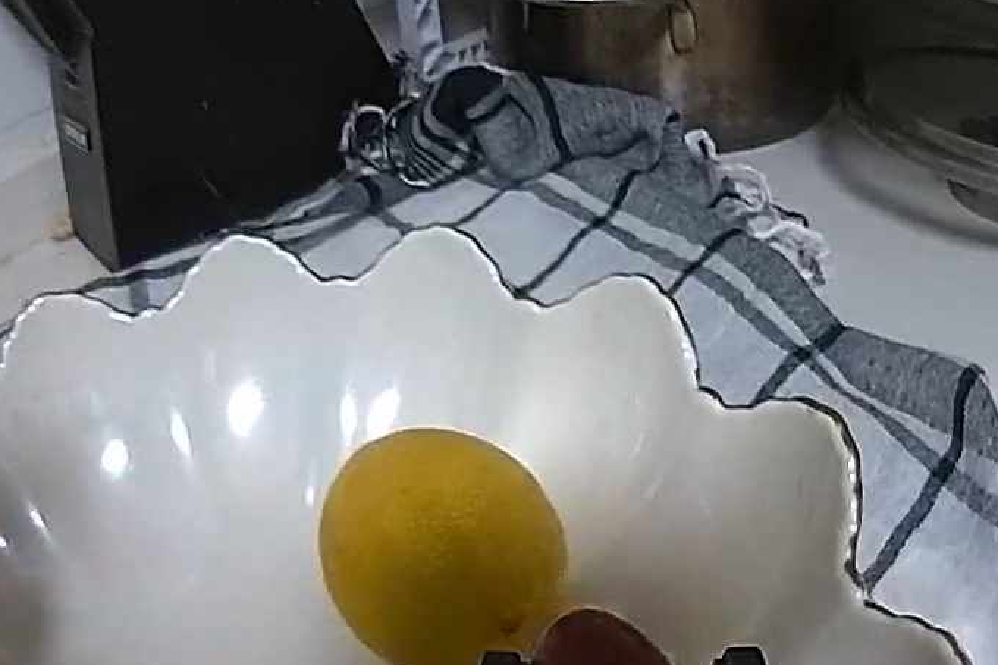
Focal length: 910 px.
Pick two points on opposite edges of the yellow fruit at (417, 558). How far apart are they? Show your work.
Physical size ≈ 5.4 cm
Endpoints: (330, 596), (549, 502)
Apparent size = √((549 - 330)² + (596 - 502)²) = 238 px
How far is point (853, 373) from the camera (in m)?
0.292
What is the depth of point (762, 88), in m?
0.413
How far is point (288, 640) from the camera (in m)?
0.225
